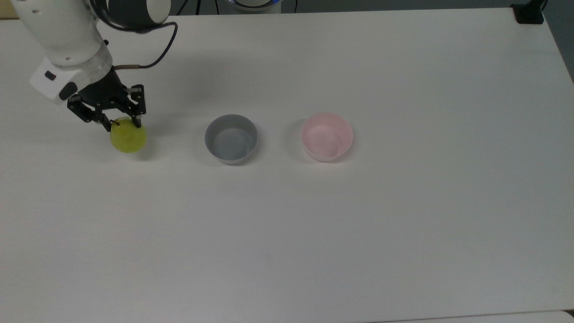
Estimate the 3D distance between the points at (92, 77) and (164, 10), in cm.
16.4
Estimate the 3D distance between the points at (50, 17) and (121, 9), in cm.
9.2
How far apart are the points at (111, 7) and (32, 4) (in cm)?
10.0
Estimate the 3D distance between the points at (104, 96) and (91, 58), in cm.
9.1
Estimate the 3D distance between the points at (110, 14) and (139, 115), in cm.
25.2
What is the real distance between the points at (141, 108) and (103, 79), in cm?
11.1
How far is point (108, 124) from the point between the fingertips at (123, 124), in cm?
2.8
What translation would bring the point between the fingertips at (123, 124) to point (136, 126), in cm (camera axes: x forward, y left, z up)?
-0.7, -3.0, -0.3
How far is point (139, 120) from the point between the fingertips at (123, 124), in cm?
4.2
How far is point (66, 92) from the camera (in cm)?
62.7
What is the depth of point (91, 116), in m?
0.779
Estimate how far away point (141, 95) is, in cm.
74.6
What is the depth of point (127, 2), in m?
0.564
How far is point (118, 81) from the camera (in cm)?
71.2
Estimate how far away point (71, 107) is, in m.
0.739
